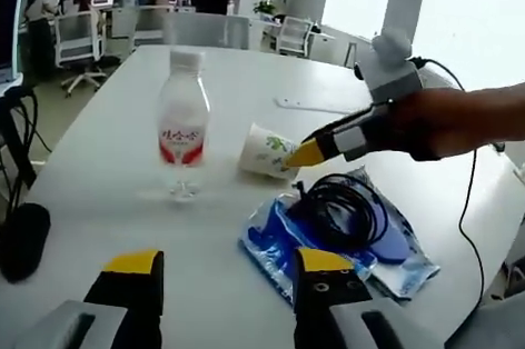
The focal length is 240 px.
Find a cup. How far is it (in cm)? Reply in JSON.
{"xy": [264, 153], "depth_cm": 30.2}
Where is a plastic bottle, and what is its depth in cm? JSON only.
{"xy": [182, 120], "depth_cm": 21.1}
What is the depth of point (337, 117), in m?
0.55
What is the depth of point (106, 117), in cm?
41.4
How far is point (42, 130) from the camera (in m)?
1.56
